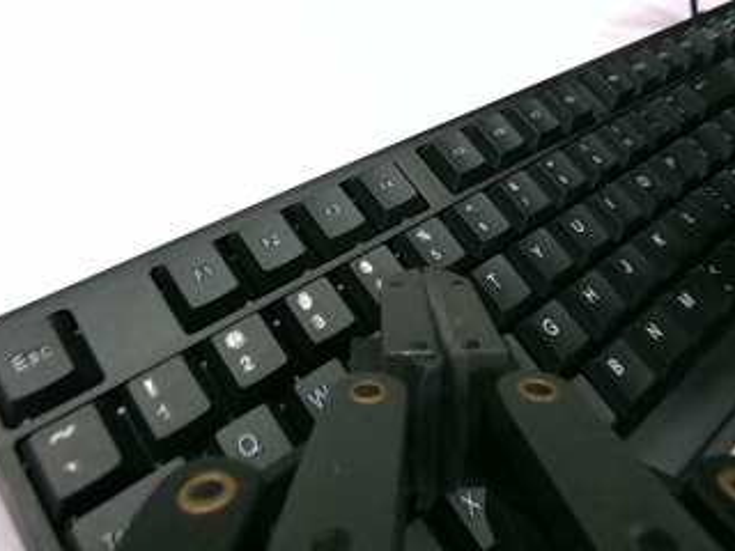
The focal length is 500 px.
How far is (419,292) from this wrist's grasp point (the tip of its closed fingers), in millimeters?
18

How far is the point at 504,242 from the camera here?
14.6 centimetres

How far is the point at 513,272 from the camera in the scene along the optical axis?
5.44 inches

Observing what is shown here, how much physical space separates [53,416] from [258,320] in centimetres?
4.5

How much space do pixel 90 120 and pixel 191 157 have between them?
0.03 metres

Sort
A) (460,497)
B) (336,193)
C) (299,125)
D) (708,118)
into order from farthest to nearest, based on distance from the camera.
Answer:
(708,118)
(299,125)
(336,193)
(460,497)

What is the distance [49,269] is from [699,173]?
0.700ft

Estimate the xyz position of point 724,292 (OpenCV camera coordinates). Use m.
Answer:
(0.113, 0.005, 0.153)

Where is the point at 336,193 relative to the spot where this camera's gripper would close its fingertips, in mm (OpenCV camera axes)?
(-21, -30, 24)

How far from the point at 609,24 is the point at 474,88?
4.16 inches

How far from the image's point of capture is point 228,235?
0.421 feet

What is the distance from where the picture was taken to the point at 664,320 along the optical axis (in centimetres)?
14.3

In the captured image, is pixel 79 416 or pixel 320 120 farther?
pixel 320 120

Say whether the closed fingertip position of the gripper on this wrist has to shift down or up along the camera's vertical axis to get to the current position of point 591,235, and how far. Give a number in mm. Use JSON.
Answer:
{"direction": "up", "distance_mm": 20}

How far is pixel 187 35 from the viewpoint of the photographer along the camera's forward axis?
0.19 meters

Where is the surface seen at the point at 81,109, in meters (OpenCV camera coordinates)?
(-0.092, -0.054, 0.162)

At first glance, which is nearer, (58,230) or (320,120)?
(58,230)

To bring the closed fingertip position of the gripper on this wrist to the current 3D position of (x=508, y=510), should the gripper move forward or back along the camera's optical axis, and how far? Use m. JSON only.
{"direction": "back", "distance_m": 0.043}

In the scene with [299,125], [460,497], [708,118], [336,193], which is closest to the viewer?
[460,497]

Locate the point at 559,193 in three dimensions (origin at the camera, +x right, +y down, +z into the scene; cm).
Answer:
(6.1, -2.6, 15.7)

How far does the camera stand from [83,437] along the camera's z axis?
0.10 metres

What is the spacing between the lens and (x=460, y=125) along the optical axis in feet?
0.54

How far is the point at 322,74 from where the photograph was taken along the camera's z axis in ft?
0.63

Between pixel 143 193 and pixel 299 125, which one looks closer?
pixel 143 193

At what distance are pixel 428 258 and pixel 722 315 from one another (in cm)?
9.7

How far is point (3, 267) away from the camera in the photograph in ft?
0.43

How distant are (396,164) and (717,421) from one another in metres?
0.12
